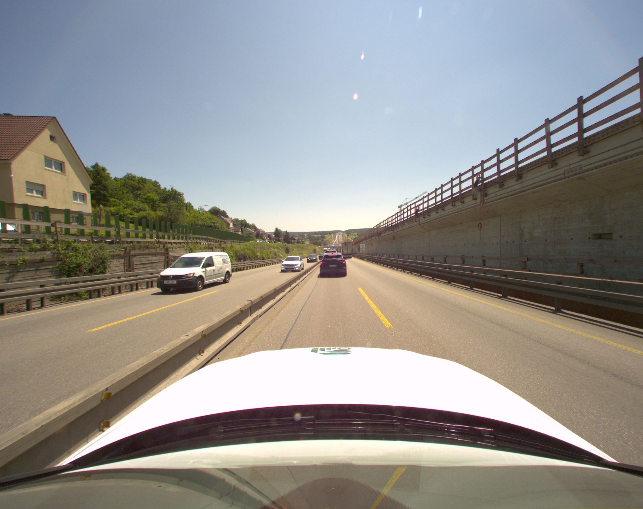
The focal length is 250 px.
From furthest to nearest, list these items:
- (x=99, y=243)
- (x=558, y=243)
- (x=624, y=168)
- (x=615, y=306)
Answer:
(x=99, y=243) > (x=558, y=243) > (x=624, y=168) > (x=615, y=306)

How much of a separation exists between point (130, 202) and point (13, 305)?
6489 centimetres

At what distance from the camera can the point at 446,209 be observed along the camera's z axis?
683 inches

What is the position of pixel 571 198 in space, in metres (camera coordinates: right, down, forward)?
(9.42, -2.08, 9.10)

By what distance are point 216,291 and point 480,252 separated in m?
15.1

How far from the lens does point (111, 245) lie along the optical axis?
1271 cm

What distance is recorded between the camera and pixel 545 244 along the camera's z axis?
409 inches

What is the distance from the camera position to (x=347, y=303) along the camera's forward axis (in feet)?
24.4

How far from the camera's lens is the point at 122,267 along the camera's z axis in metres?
13.1

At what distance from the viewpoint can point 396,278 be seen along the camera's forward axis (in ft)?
45.4

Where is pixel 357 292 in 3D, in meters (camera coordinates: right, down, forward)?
(1.39, 1.43, 9.40)

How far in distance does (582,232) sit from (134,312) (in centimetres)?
1514

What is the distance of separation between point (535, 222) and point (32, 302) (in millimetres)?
20025

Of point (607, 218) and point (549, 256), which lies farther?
point (549, 256)

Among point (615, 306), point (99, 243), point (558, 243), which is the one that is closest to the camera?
point (615, 306)

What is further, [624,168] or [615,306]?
[624,168]

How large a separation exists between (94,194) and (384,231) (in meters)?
45.5

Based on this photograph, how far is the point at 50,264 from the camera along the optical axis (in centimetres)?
964

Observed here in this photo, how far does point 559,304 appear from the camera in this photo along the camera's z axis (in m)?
7.02

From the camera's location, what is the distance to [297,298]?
8.71 metres

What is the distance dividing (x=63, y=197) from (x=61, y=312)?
2636cm

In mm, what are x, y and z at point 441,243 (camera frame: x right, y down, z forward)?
(10110, -948, 20652)
